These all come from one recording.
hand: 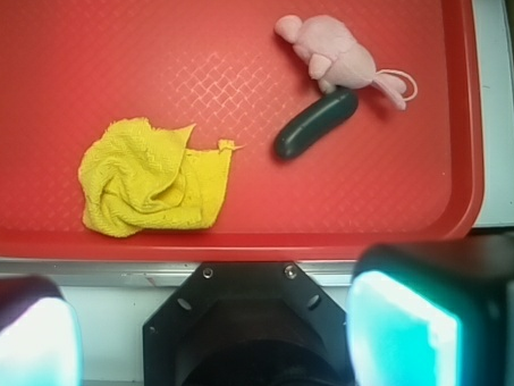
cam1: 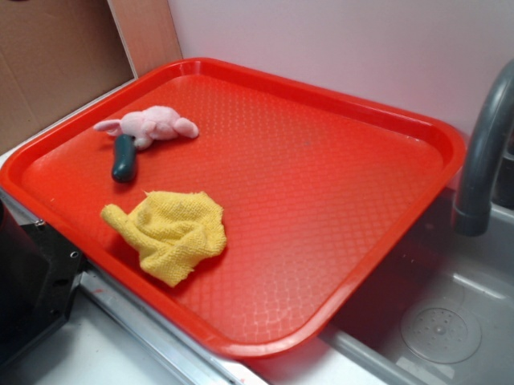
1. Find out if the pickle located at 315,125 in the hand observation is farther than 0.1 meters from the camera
Yes
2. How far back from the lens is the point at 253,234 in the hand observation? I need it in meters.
Roughly 0.285 meters from the viewpoint.
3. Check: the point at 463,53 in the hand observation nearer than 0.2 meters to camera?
No
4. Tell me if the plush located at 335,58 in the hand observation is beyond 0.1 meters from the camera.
Yes
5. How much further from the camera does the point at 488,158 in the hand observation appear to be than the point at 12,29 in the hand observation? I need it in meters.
0.061 meters more distance.
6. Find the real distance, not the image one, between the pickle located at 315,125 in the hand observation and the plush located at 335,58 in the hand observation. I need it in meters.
My estimate is 0.048 meters.
